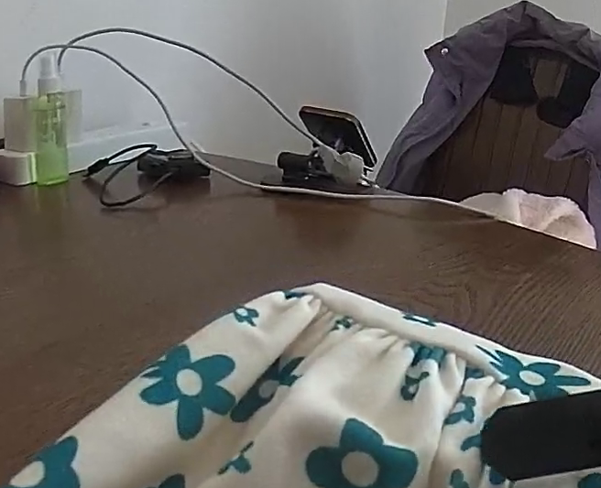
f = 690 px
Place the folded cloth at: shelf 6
i need the depth for point (482, 144)
About 973 millimetres.
Could you check which is nearer to the camera, point (4, 276) or point (526, 175)?
Point (4, 276).
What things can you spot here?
I can see a flowered cloth item, a table, a green spray bottle, cables, a dark device on a stand, a chair with a purple jacket, and something pink and fluffy.
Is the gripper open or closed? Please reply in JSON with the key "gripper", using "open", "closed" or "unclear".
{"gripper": "unclear"}
Between the green bottle at (52, 138) and point (436, 131), which is nearer the lens?
The green bottle at (52, 138).
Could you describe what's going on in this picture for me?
A brown wooden table stands against a pale wall, with a white cloth item patterned with teal flowers lying gathered in the foreground. Farther back are a green spray bottle, some cables and a dark device on a stand. A purple jacket hangs over a chair behind the table.
Point (401, 208) — depth?
About 568 millimetres.
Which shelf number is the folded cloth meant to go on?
Shelf 6
